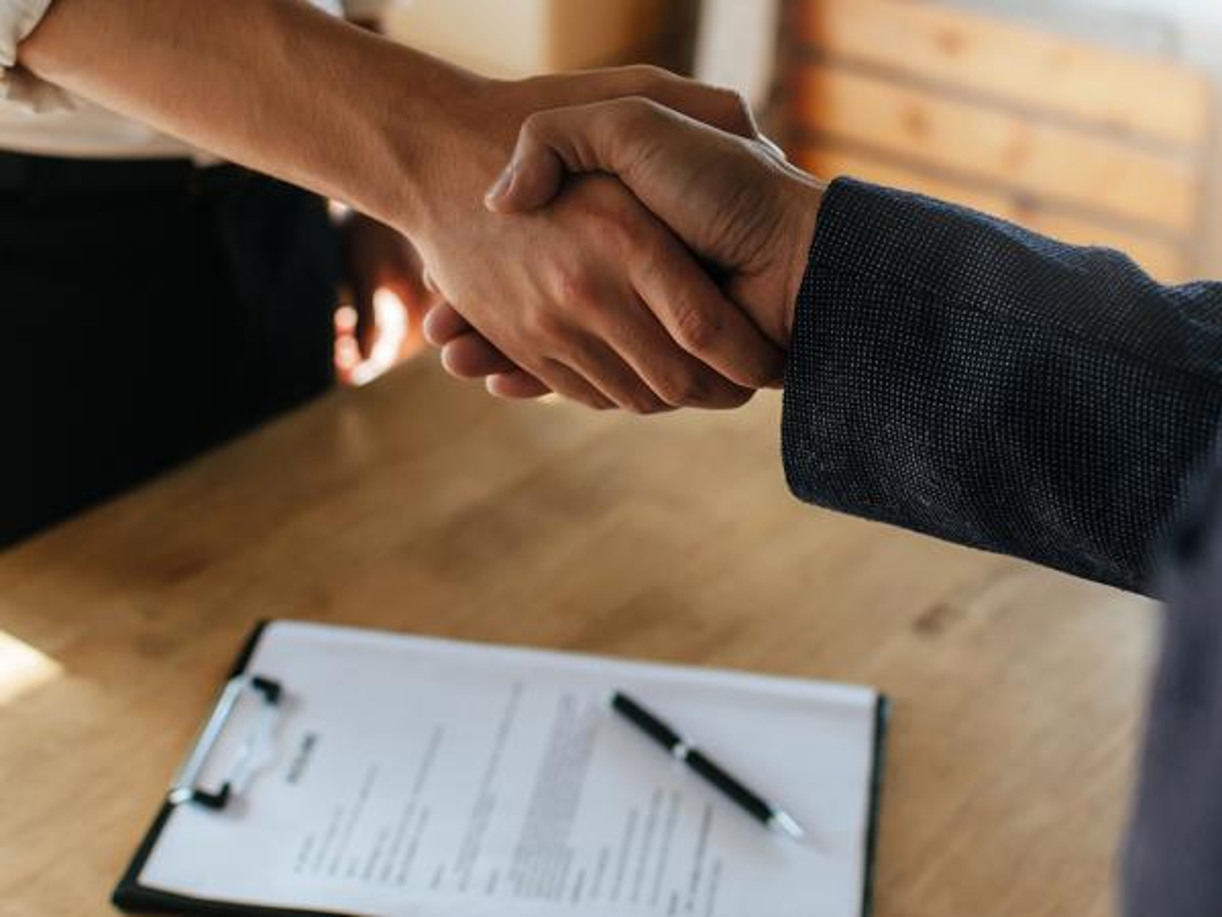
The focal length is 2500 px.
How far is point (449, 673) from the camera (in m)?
1.289
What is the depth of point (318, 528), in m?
1.402
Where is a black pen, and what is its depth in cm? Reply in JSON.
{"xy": [705, 767], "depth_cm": 122.3}
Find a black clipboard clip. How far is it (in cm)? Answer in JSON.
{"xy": [212, 736], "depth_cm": 124.9}
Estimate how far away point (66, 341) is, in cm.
150.8
